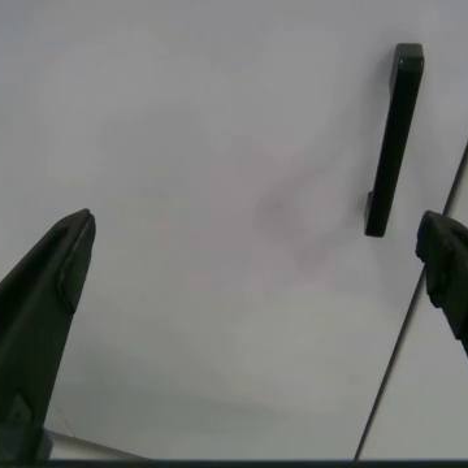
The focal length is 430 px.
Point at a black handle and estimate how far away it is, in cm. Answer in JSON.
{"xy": [408, 59], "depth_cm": 19.6}
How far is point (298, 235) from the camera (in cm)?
29.4
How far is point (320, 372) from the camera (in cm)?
37.4
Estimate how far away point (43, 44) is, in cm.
25.4
